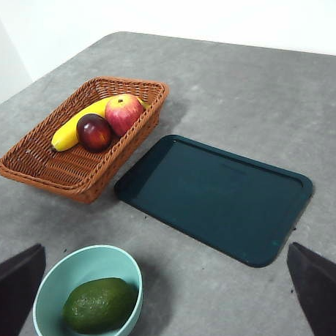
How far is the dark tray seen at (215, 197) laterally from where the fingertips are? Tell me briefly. Best guess: 0.072m to the right.
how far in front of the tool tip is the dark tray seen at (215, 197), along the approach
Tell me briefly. About 0.333m.
